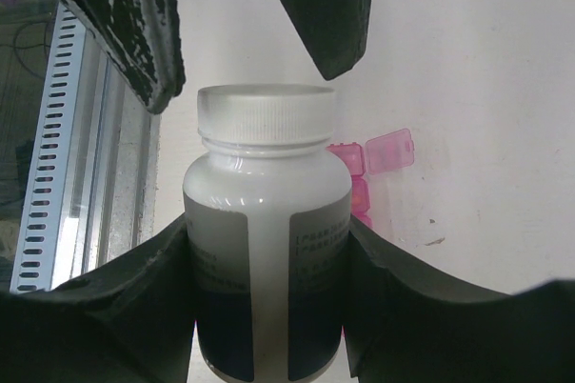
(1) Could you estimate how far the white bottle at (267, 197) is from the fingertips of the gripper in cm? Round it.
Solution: 6 cm
